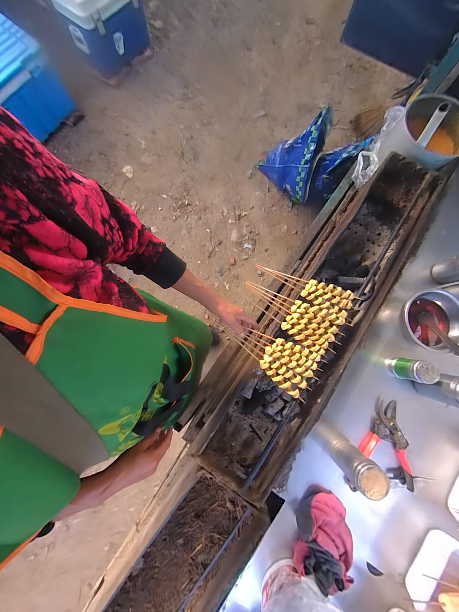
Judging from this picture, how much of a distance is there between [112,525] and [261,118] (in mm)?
2606

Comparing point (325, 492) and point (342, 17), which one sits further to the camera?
point (342, 17)

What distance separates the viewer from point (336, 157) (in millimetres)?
981

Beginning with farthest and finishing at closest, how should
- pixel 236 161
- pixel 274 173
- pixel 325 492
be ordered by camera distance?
pixel 236 161, pixel 274 173, pixel 325 492

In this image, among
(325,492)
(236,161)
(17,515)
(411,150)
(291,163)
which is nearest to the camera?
(17,515)

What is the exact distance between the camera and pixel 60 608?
1091 millimetres

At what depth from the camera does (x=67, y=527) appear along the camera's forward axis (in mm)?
1142

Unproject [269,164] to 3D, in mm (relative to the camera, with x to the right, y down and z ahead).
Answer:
(247, -867, 1283)

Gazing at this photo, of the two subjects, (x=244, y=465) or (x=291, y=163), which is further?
(x=291, y=163)

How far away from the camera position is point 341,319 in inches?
21.60

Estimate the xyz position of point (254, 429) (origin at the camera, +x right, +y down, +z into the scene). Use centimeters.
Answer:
(6.9, 34.7, 59.1)

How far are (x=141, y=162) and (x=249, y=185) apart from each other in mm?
729

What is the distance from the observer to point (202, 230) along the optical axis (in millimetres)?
1384

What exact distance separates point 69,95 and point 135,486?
2.229m

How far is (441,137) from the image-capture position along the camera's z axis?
0.703 meters

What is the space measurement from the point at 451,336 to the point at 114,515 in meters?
1.733

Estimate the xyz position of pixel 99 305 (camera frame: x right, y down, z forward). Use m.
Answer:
(-0.128, -0.001, 0.208)

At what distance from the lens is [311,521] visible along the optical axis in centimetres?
47.9

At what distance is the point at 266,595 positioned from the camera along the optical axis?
0.456 m

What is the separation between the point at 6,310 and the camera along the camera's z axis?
0.151 m

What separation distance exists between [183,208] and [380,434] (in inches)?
58.43

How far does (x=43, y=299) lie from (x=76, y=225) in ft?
0.267

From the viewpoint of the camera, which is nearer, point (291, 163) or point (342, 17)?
point (291, 163)
